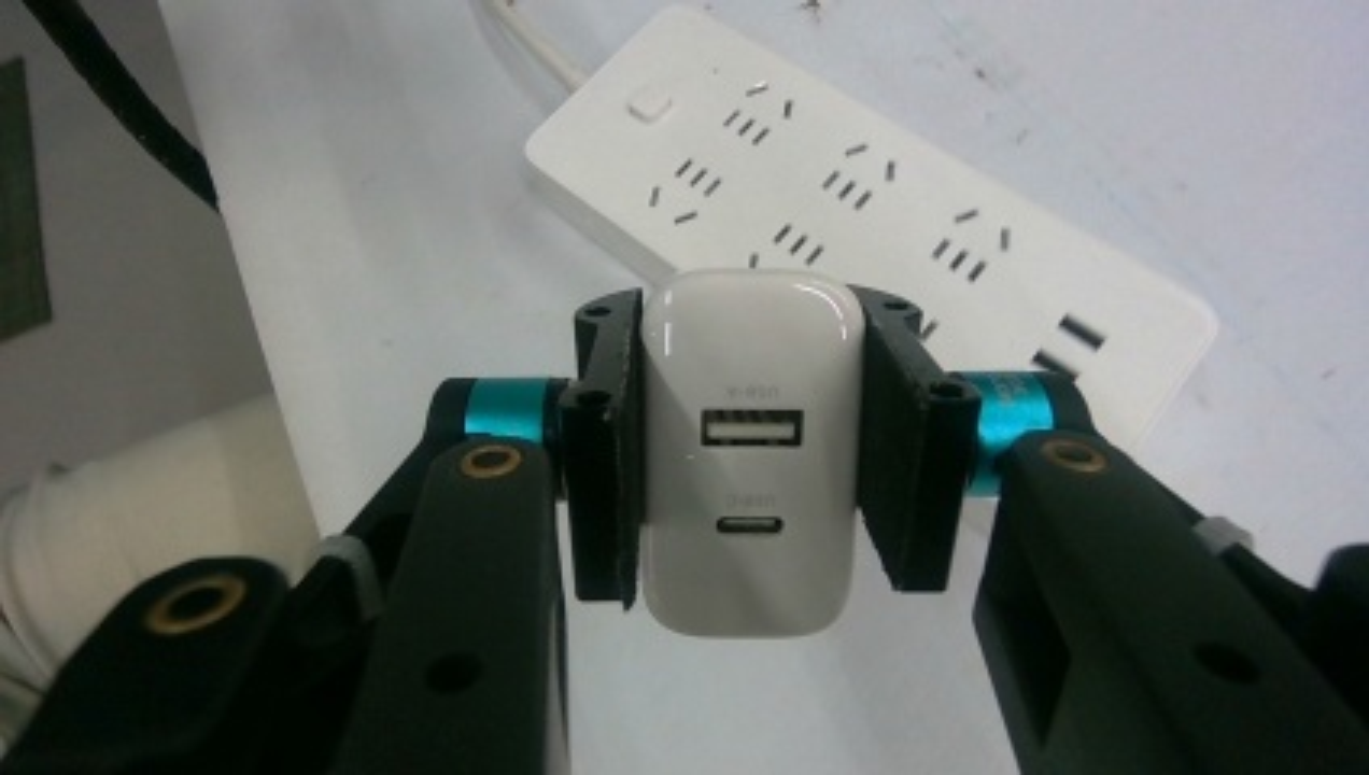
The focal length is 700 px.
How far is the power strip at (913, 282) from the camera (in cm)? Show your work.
True span ≈ 21.2 cm
Opposite edges: (578, 90), (1152, 419)
Apparent span = √((1152 - 578)² + (419 - 90)²) = 662 px
Distance from the camera = focal length × true span / apparent span = 700 × 21.2 / 662 = 22.4 cm
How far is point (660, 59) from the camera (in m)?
0.253
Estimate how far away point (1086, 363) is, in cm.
19.8
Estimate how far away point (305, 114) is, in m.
0.305
